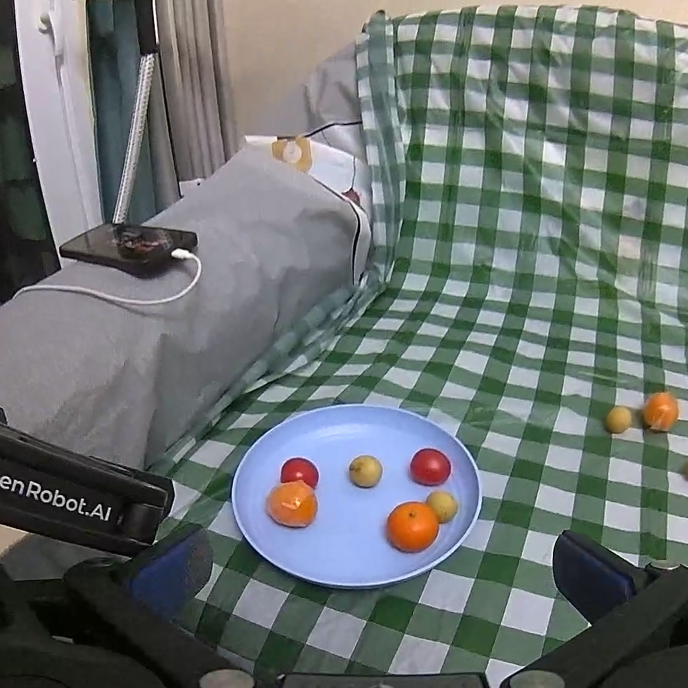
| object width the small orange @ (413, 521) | 38 mm |
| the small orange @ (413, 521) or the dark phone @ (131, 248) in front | the small orange |
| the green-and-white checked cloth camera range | 647 mm |
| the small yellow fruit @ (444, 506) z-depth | 398 mm |
